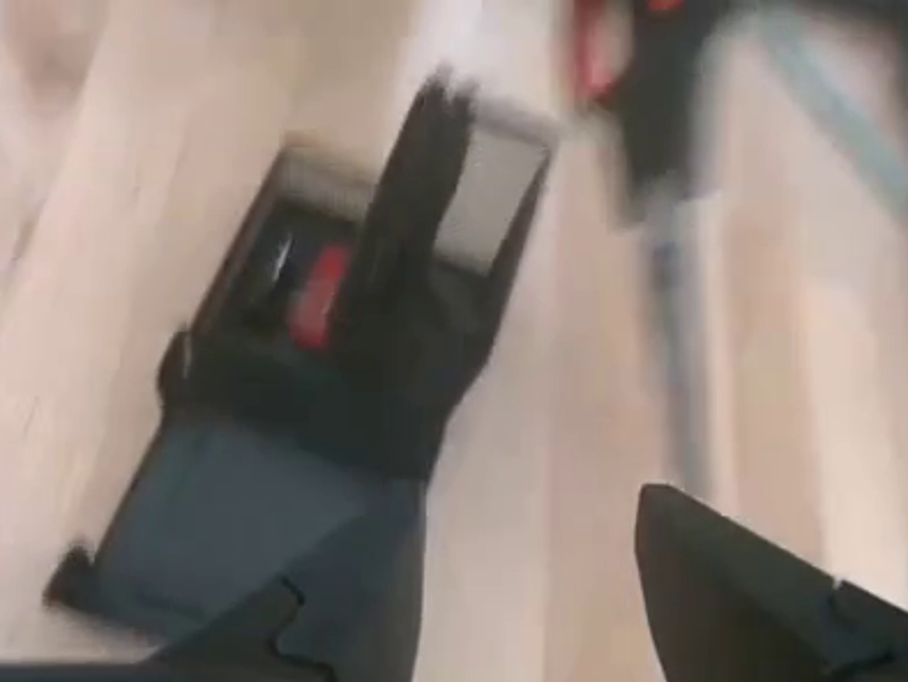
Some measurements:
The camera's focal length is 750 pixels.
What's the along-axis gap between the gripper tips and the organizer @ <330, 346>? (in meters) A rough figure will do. 0.20 m.
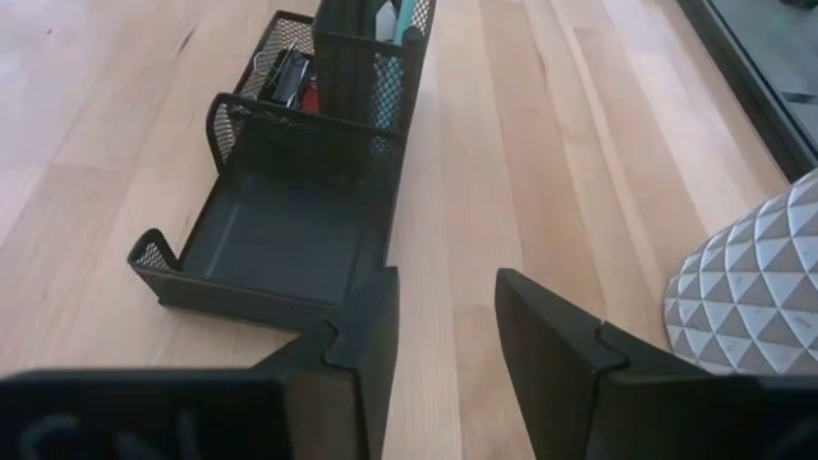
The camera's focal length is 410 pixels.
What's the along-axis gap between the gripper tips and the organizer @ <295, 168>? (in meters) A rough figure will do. 0.16 m.
